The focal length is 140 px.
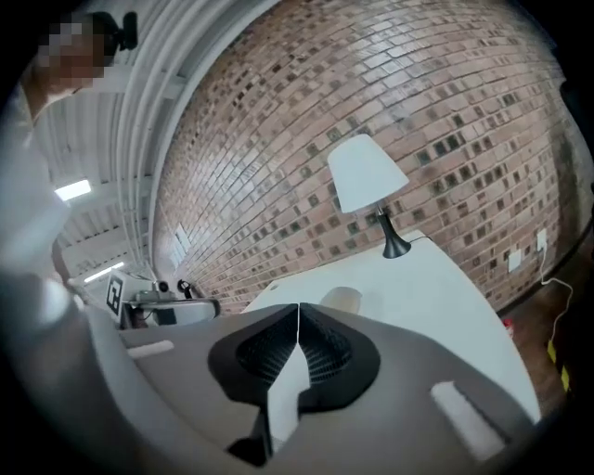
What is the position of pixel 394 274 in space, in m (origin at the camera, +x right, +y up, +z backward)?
(0.256, -0.102, -0.324)

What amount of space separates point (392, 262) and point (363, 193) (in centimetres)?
22.9

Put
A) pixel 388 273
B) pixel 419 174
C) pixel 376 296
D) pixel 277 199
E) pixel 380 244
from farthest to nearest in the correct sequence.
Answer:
pixel 277 199
pixel 380 244
pixel 419 174
pixel 388 273
pixel 376 296

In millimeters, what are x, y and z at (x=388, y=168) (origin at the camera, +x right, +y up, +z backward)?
(217, 164, -287)

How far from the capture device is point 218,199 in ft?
2.81

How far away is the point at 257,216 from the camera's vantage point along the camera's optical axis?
2.459ft

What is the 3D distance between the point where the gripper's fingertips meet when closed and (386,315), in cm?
24.4

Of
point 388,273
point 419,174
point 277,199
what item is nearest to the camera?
point 388,273

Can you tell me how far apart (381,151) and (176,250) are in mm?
2375

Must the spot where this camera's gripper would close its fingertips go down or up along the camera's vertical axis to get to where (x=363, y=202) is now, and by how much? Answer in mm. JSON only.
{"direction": "up", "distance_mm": 136}

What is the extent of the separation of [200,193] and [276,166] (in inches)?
28.52

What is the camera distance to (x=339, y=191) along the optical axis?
1.307ft

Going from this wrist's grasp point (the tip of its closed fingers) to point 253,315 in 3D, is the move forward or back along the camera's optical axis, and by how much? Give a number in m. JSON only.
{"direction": "back", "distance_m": 0.023}

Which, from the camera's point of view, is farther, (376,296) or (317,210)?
(317,210)

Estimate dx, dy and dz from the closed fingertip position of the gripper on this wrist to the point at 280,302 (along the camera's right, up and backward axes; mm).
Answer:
(-65, -216, -423)

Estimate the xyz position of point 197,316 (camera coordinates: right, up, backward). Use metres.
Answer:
(-0.120, -0.095, -0.130)

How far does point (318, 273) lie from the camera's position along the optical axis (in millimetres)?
607

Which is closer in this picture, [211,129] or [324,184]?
[324,184]

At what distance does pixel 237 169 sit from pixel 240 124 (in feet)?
0.82

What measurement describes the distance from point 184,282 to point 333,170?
7.573ft

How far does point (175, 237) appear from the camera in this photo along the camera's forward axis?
4.822 ft

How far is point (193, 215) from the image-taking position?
1080 millimetres

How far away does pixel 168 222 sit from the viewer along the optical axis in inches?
58.51

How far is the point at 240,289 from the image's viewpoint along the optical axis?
42.34 inches

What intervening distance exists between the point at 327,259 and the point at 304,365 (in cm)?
47.0

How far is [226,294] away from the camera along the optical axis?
1.23 metres

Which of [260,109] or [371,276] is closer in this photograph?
[371,276]
